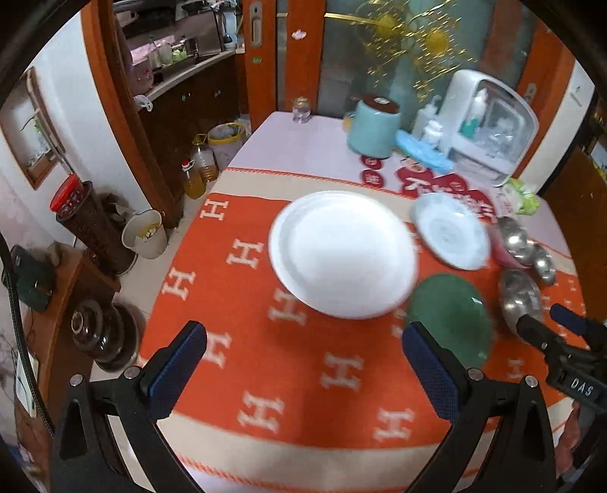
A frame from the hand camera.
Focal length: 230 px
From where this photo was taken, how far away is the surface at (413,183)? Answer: Around 46.5 centimetres
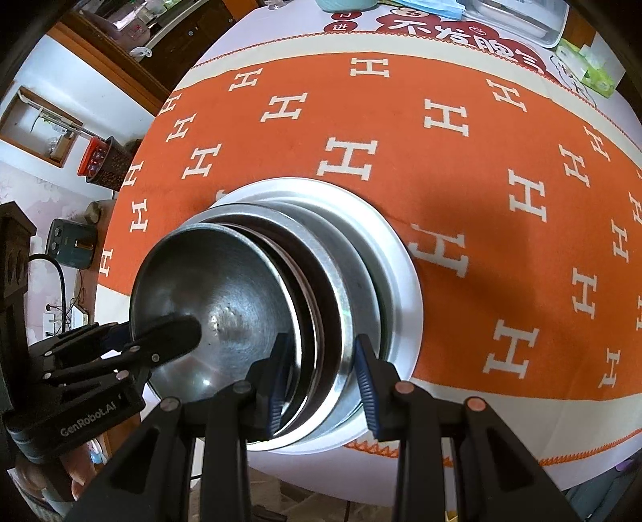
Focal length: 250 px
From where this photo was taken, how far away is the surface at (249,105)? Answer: Around 23.9 centimetres
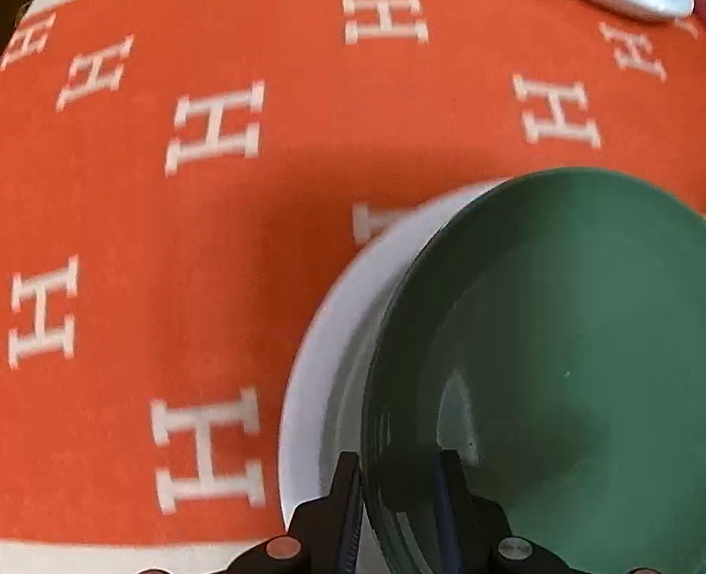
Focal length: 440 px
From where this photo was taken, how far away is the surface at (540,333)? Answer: Around 13.3 centimetres
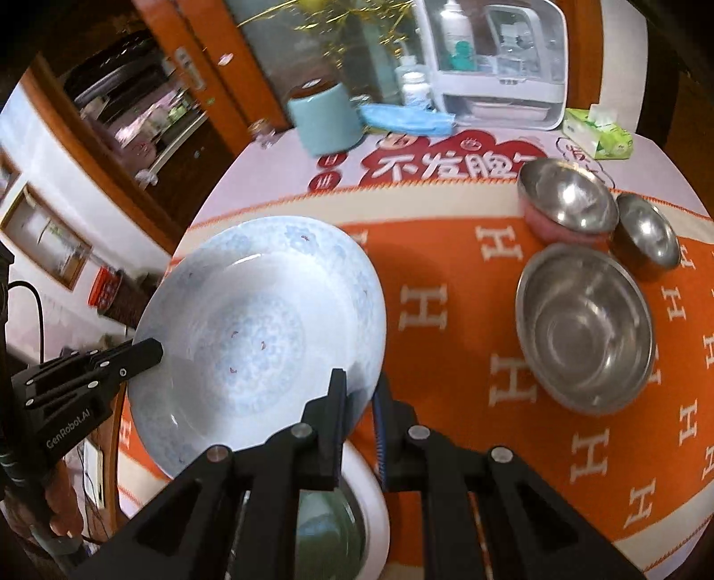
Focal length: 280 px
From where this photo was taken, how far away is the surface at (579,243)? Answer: Around 18.6 centimetres
